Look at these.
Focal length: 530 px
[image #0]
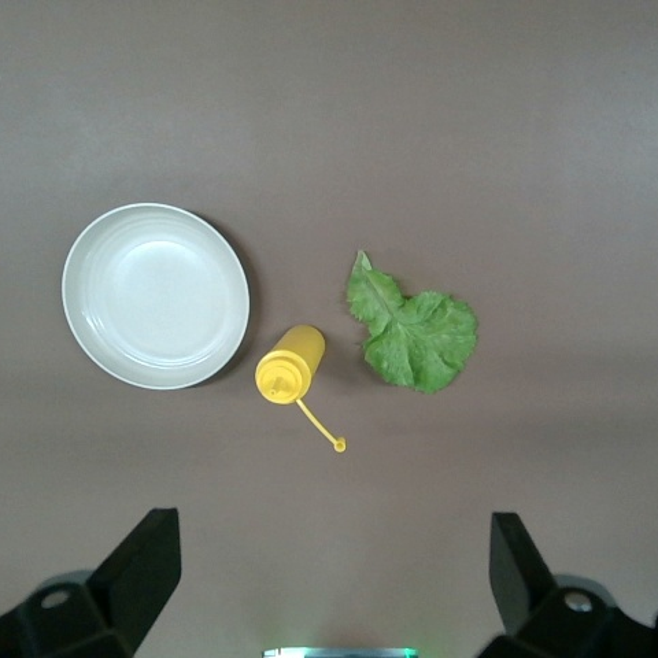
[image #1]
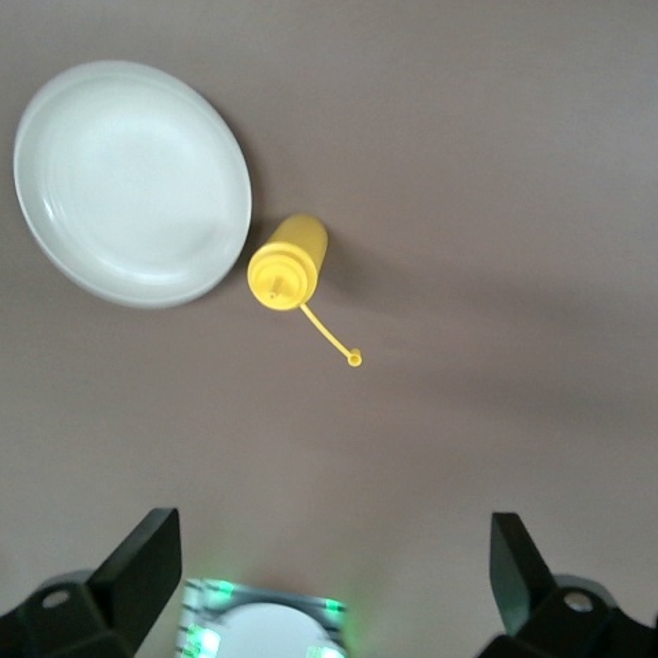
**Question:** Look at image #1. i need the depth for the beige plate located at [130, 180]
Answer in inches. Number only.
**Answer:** 17.9

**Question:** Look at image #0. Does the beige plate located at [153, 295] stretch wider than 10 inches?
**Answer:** no

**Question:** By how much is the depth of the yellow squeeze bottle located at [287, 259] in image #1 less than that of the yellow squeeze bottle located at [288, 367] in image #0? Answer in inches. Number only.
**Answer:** 4.3

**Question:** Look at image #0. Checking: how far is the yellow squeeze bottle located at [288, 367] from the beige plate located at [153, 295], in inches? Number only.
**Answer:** 8.8

